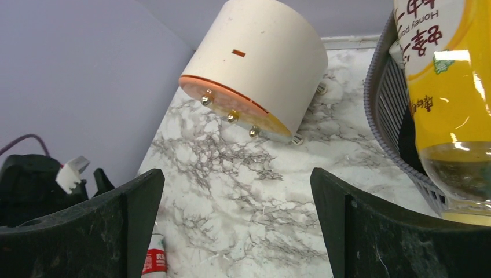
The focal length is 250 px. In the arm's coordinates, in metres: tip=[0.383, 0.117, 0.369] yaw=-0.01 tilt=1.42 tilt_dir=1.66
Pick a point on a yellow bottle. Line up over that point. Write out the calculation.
Yellow bottle: pixel (444, 26)
Spot straight below the gripper: (365, 240)
Error right in the picture ≈ 0.118 m
Error up in the picture ≈ 0.042 m
Picture right, in the arm's axes = (cos(yaw), sin(yaw)) = (cos(-0.01), sin(-0.01)) = (1.000, -0.010)
Picture up, in the arm's axes = (-sin(yaw), cos(yaw)) = (0.010, 1.000)
Move = error right × picture right + error up × picture up = 0.118 × (1.000, -0.010) + 0.042 × (0.010, 1.000) = (0.118, 0.041) m
New position = tip + move = (0.383, 0.117) + (0.118, 0.041) = (0.501, 0.158) m
Length of the move = √(0.118² + 0.041²) = 0.125 m
Lined up to begin with (within 0.02 m)? 0.125 ≥ 0.02, so no
